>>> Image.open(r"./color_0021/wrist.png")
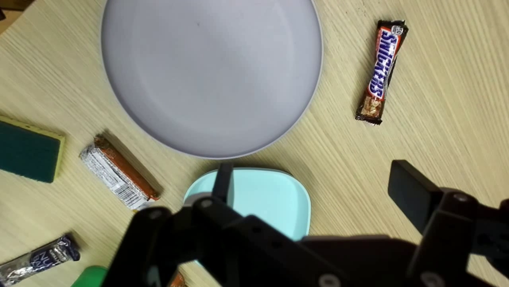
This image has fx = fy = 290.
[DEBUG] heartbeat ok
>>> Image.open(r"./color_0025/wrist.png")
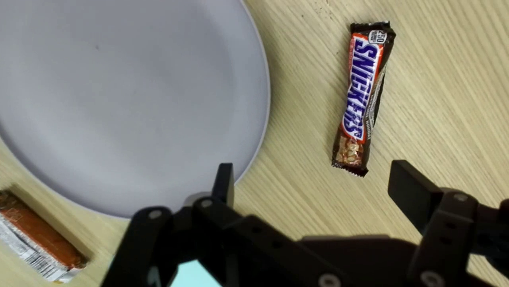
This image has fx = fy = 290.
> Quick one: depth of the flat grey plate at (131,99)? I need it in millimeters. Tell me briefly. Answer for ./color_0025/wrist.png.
That's 271 mm.
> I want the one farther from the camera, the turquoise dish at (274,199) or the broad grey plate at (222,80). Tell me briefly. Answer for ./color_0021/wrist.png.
The farther one is the turquoise dish.
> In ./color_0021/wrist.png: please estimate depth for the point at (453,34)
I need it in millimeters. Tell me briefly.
The point at (453,34) sits about 369 mm away.
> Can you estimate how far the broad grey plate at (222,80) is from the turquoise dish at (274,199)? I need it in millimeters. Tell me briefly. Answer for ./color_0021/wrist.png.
roughly 197 mm
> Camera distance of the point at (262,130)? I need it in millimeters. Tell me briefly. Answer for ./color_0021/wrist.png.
About 399 mm.
